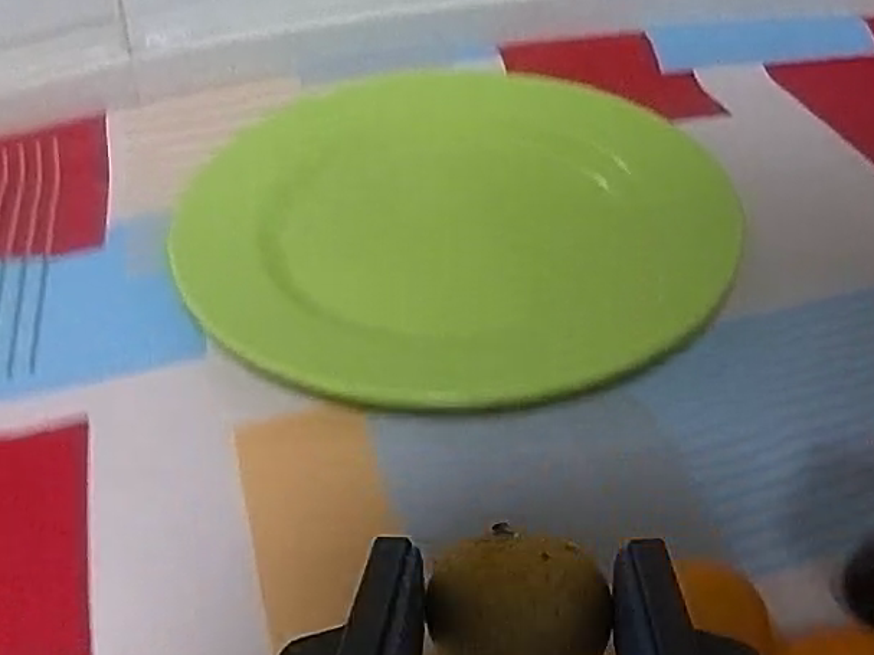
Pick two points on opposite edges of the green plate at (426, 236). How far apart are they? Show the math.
Actual size: about 21.3 cm
Edge pixels: (169, 240), (742, 240)
Size in pixels = 742 - 169 = 573 px
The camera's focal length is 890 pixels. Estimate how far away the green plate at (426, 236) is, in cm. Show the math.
Distance = focal length * actual size / size in pixels = 890 * 21.3 / 573 = 33.1 cm
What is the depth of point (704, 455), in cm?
26.4
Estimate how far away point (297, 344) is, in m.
0.275
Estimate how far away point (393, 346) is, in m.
0.285
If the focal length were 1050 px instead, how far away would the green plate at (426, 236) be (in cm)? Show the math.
Distance = focal length * actual size / size in pixels = 1050 * 21.3 / 573 = 39.0 cm
